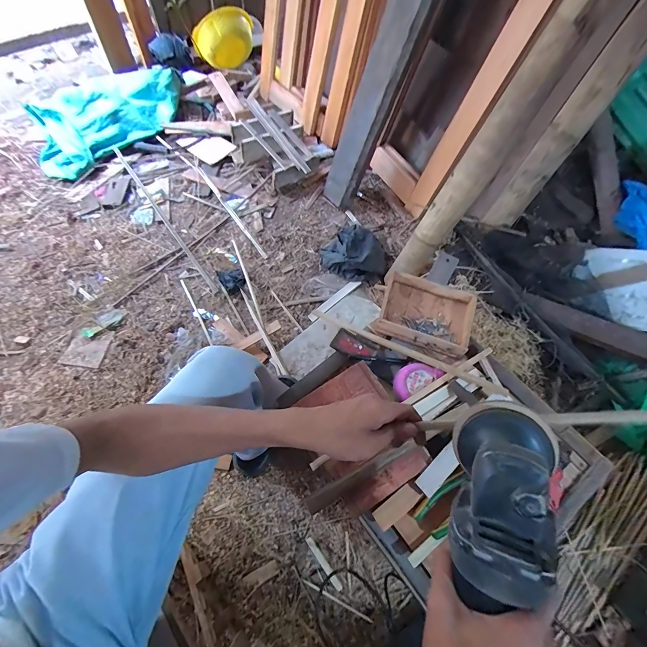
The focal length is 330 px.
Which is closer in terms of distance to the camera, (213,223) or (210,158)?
(213,223)

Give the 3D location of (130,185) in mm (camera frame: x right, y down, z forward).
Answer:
(-679, -484, 1148)

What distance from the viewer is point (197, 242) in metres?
1.08

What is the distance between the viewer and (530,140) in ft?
3.04

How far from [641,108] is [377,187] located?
810 mm

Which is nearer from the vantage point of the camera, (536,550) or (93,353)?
(536,550)

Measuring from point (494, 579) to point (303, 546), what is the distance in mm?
625

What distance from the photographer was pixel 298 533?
0.75m

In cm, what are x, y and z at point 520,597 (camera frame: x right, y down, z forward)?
(14.0, 19.6, 23.3)

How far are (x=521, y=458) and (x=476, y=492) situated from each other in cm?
4.5

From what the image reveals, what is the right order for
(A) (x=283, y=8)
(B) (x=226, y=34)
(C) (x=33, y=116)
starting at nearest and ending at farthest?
(C) (x=33, y=116)
(A) (x=283, y=8)
(B) (x=226, y=34)

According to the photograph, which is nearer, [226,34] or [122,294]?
[122,294]

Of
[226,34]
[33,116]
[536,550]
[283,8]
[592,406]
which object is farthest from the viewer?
[226,34]

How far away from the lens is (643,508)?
0.72m

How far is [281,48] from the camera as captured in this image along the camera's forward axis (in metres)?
1.39

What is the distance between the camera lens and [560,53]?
633 millimetres

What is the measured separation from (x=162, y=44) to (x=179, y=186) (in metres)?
0.85

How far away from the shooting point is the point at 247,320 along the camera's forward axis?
99.6cm

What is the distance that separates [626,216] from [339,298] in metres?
0.84

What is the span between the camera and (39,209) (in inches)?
40.45

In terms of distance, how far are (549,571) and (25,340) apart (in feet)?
3.73

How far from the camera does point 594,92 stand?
0.73 metres

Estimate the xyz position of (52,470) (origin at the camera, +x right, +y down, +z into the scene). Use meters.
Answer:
(-0.226, 0.123, 0.271)
